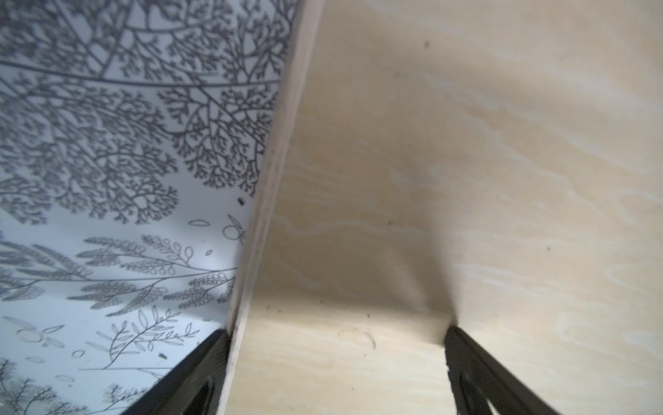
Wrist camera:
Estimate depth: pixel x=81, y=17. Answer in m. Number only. 0.054
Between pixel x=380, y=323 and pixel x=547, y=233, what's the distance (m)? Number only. 0.069
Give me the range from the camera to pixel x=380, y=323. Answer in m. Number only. 0.098
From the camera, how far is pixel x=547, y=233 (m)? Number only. 0.081
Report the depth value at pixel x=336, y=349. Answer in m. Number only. 0.102
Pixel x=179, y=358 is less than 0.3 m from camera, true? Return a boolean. true
